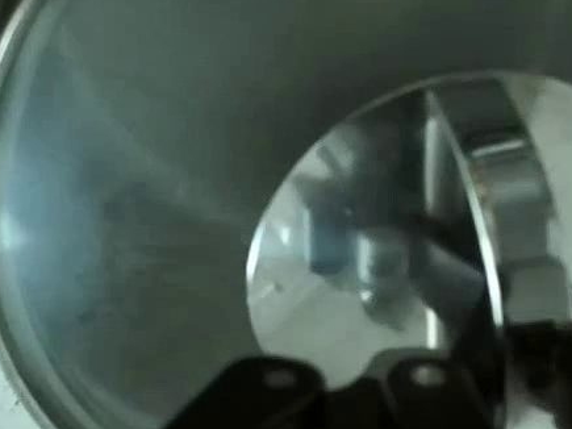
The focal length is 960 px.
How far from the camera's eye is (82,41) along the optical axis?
0.162 meters

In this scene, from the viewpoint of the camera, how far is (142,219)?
18.0 centimetres

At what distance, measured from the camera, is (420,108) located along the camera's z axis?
17.2 cm

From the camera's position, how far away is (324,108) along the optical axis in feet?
0.569

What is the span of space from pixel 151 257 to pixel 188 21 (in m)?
0.046

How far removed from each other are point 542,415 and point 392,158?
6.6 cm

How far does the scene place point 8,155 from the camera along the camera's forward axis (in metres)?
0.169

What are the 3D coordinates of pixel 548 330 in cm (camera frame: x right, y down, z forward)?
(3.9, 1.7, 14.1)

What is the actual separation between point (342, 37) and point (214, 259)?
4.9cm

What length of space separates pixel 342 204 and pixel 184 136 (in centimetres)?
3.1

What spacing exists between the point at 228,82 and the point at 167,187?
2.3 centimetres

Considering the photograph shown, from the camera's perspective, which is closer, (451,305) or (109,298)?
(451,305)

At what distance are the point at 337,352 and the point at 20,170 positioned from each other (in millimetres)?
68

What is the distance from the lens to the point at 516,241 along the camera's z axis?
0.147 m

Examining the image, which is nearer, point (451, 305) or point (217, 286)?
point (451, 305)

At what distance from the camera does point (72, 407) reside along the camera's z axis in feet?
0.630

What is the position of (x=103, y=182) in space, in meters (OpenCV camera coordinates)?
(-0.033, -0.006, 0.176)

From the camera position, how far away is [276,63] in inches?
6.66

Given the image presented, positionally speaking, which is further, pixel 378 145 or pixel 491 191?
pixel 378 145

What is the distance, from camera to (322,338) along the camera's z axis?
0.186m

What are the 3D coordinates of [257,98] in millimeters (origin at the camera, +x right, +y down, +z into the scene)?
(-5, -21, 172)
